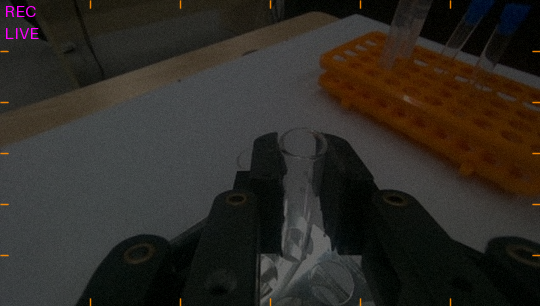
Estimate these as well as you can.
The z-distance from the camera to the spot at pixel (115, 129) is 29.7 centimetres.
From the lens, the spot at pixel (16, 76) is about 162.5 centimetres away.
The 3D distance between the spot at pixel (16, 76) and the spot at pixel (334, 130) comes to 209.7 centimetres.
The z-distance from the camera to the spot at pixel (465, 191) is 24.8 centimetres.
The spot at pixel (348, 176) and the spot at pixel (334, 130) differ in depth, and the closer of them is the spot at pixel (348, 176).
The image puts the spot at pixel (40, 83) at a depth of 158.2 centimetres.
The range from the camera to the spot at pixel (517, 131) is 23.5 centimetres.
